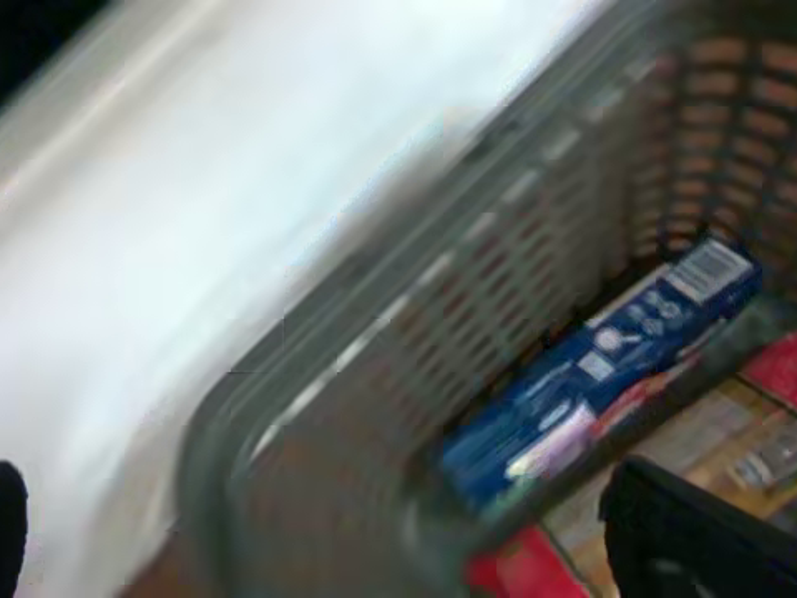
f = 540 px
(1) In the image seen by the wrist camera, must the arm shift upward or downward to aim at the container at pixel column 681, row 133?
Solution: It's up.
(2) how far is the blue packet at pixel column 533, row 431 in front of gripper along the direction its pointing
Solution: About 9.5 inches along the axis.
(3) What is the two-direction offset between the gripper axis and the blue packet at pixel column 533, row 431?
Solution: It's 5.6 inches to the right and 7.4 inches down in the gripper's frame.
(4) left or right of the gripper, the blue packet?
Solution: Pretty sure it's right.
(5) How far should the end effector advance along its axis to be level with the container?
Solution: Around 11.6 inches to go.
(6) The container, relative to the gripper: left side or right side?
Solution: My answer: right.
